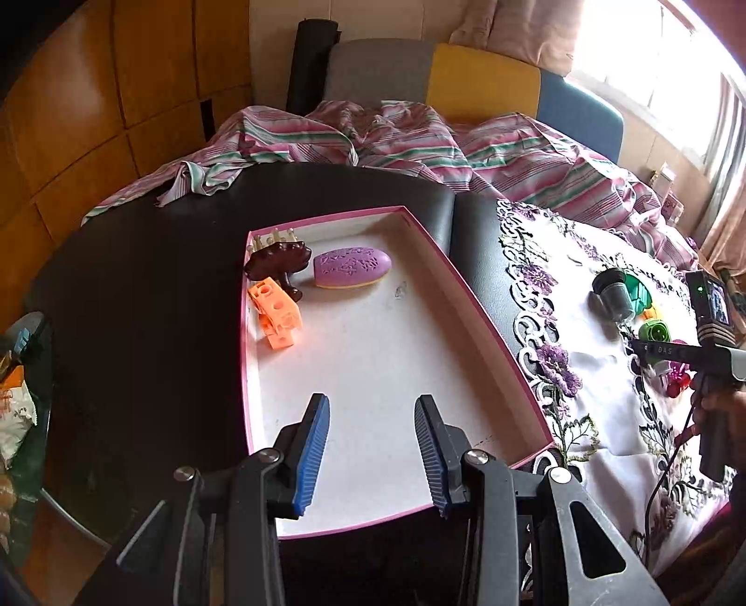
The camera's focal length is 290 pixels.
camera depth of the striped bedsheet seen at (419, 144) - 58 cm
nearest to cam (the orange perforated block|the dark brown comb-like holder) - the orange perforated block
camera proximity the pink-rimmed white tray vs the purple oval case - the pink-rimmed white tray
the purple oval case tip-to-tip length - 7 cm
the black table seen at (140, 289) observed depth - 28 cm
